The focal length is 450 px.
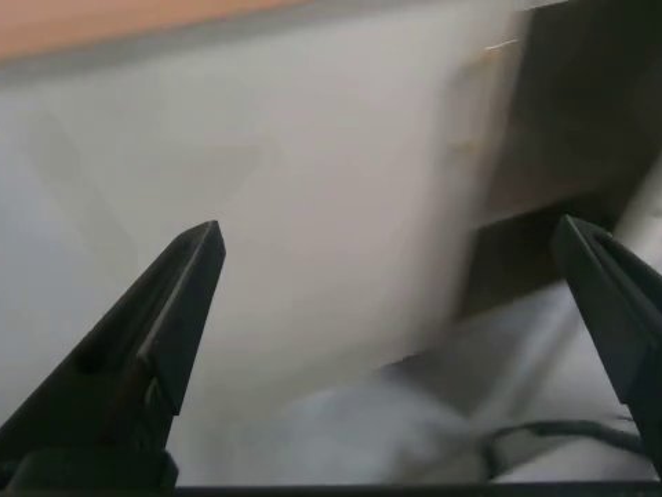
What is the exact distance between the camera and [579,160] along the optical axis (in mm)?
572

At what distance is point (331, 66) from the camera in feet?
1.133

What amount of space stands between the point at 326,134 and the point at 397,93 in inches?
2.78

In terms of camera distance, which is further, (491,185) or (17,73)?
(491,185)

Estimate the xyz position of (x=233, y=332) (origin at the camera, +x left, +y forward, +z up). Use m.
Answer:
(0.122, 0.576, -0.106)

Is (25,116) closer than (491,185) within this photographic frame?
Yes

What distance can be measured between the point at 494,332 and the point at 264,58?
2.698ft

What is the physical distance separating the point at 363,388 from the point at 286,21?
2.455ft

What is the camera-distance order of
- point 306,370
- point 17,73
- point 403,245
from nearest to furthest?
1. point 17,73
2. point 403,245
3. point 306,370

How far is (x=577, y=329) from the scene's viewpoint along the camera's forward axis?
3.142ft

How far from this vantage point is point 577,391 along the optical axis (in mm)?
884

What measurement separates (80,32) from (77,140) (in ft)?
0.248

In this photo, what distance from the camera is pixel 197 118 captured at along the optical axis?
341 mm

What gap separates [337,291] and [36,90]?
1.276ft

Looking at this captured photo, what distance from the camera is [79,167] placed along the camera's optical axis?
0.337 metres

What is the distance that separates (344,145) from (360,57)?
0.081 m

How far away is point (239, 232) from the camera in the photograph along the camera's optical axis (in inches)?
17.42

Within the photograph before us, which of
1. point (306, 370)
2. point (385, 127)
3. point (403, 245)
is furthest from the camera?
point (306, 370)

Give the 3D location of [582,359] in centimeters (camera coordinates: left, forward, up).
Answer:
(-53.6, 92.0, -23.6)

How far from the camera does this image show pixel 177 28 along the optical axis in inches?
11.51

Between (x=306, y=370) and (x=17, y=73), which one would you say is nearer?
(x=17, y=73)

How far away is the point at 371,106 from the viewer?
385 millimetres

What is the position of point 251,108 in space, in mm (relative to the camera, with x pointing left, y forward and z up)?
(60, 350, 107)
